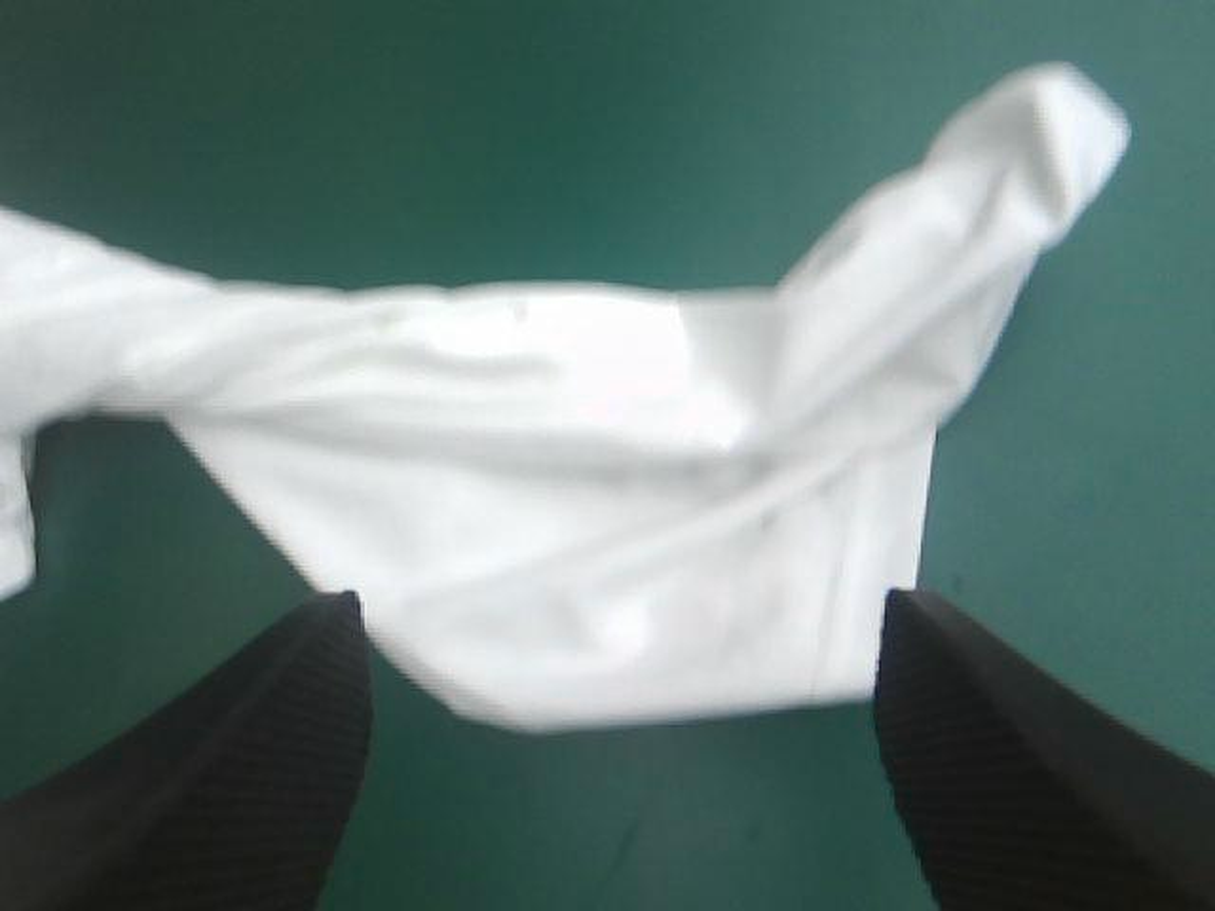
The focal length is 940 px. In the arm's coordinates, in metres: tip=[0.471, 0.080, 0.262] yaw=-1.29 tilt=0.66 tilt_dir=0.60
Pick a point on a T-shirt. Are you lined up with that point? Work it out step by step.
T-shirt: at (608, 494)
Spot straight below the gripper: (732, 661)
Error right in the picture ≈ -0.041 m
Error up in the picture ≈ 0.051 m
Picture right, in the arm's axes = (cos(yaw), sin(yaw)) = (cos(-1.29), sin(-1.29)) = (0.277, -0.961)
Picture up, in the arm's axes = (-sin(yaw), cos(yaw)) = (0.961, 0.277)
Move = error right · picture right + error up · picture up = -0.041 · (0.277, -0.961) + 0.051 · (0.961, 0.277) = (0.038, 0.054) m
New position = tip + move = (0.471, 0.080) + (0.038, 0.054) = (0.509, 0.134) m
Length of the move = √(0.038² + 0.054²) = 0.066 m
Lined up (within 0.02 m)? 0.066 ≥ 0.02, so no
